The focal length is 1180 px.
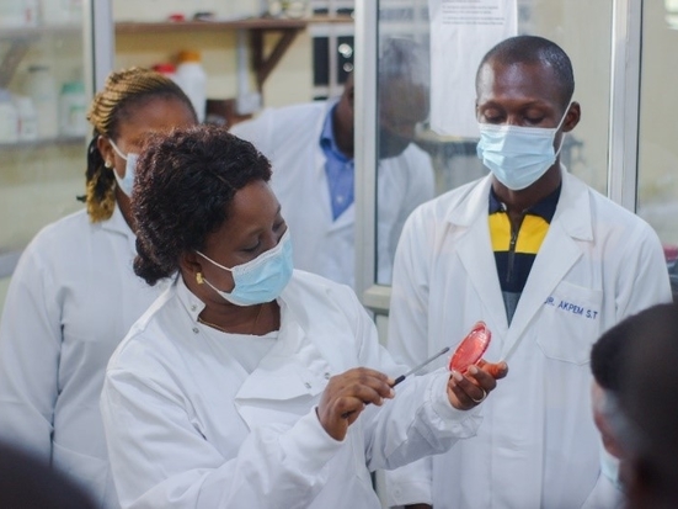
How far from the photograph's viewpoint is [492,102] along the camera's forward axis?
2.49m

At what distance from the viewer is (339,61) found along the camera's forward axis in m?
5.91

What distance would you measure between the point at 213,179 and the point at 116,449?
48 centimetres

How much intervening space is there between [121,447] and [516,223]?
102 cm

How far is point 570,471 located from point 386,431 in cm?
47

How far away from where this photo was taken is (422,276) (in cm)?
254

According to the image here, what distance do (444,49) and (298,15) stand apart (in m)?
2.61

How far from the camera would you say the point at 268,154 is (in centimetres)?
398

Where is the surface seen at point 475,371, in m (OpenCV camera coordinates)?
(0.23, 0.19, 1.95)

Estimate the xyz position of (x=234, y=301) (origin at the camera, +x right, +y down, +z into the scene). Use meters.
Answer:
(-0.18, 0.08, 2.06)

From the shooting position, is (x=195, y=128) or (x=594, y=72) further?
(x=594, y=72)

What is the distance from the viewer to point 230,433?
1.96 m

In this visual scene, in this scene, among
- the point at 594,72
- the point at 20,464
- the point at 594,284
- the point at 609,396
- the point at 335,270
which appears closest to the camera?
the point at 20,464

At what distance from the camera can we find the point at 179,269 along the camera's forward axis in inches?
83.1

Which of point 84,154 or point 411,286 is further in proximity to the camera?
point 84,154

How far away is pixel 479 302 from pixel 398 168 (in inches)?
42.3

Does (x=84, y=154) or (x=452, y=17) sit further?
(x=84, y=154)

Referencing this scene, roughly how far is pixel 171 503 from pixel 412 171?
71.4 inches

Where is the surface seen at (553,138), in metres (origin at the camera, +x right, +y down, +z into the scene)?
(0.45, -0.24, 2.48)

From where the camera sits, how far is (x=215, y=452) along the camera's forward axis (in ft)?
6.29

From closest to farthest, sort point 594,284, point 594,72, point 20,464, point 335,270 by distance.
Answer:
1. point 20,464
2. point 594,284
3. point 594,72
4. point 335,270

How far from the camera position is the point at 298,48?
5937mm

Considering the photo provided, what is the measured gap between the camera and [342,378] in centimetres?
188
